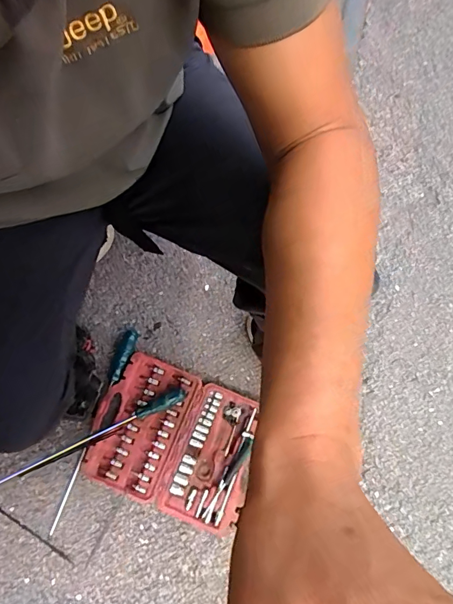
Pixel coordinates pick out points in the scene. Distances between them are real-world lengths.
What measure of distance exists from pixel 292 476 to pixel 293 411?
29 millimetres

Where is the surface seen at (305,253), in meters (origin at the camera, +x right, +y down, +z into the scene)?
(0.048, -0.029, 0.258)

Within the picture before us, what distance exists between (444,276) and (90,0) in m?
0.932

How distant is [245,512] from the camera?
0.174 meters

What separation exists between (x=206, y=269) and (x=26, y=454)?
515mm

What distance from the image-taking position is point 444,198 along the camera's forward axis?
38.97 inches

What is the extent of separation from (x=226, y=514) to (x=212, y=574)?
122 millimetres

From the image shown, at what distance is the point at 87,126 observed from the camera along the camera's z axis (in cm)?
28.9

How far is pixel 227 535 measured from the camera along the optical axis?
0.797 metres

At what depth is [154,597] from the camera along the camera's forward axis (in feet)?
2.624

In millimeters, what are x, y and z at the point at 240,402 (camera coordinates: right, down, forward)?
(27, 200, 853)

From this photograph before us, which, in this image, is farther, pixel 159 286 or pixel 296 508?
pixel 159 286

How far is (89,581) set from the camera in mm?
802

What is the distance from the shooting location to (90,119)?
11.24 inches

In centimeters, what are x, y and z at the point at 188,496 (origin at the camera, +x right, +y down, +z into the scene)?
(-7.2, 36.5, 81.0)

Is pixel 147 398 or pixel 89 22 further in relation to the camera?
pixel 147 398

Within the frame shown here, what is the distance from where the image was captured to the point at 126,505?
830 mm

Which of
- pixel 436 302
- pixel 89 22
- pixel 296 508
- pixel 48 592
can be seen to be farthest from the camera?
pixel 436 302

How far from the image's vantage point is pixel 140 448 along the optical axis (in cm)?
83.1

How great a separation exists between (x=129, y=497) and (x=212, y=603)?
0.248 meters

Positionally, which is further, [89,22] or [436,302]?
[436,302]

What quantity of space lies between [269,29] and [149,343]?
0.725 meters

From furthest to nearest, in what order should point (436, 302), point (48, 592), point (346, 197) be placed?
point (436, 302), point (48, 592), point (346, 197)
